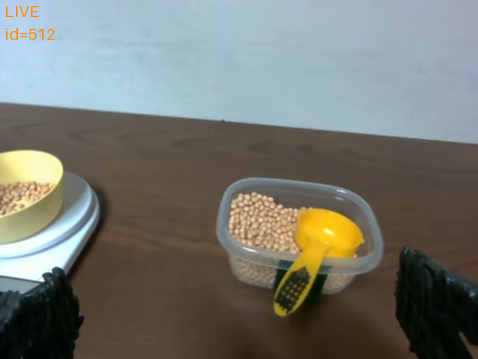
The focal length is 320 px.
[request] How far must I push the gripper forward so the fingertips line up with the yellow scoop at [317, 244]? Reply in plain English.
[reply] Around 17.1cm to go.
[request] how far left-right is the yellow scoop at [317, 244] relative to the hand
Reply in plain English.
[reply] It's 8.4cm right.
